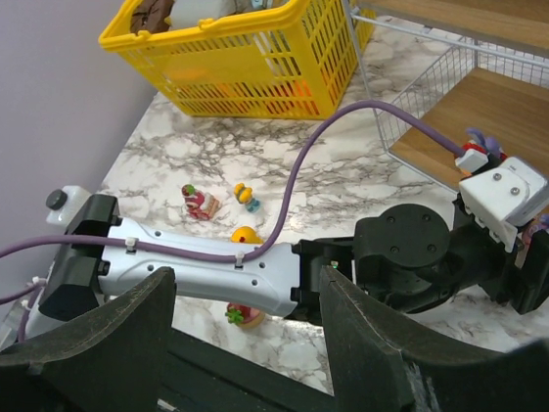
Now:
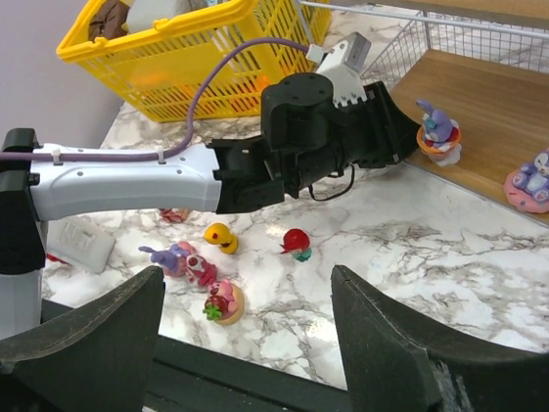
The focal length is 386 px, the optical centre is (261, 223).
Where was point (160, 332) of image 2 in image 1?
[180, 328]
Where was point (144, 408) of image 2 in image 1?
[159, 402]
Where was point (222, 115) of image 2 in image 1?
[256, 116]
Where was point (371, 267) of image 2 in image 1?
hidden
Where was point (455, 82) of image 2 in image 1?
[500, 105]
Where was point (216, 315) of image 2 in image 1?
[238, 319]
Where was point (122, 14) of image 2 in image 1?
[166, 7]
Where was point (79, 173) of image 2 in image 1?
moved
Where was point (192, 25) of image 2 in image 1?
[237, 28]
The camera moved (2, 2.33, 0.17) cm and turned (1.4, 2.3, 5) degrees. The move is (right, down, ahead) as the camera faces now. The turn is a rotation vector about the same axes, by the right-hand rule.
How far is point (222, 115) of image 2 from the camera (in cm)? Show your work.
Match in image 1: (256, 116)
Lens distortion: small
With the camera's turn undone = (256, 116) rotated by (-1.4, -2.3, -5) degrees = (232, 127)
Parallax in y = 127 − 115 = 12 px
Pixels from centre = 127 − 223 = -96 px
Depth = (focal length × move down − pixels from centre × move ahead) / parallax = (386 × 2.33 − (-96) × 0.17) / 12 = (899.38 − (-16.32)) / 12 = 915.7 / 12 = 76.3 cm
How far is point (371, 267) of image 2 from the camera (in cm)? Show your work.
Match in image 1: hidden, so can't triangulate
Depth by eye ≈ 49.2 cm
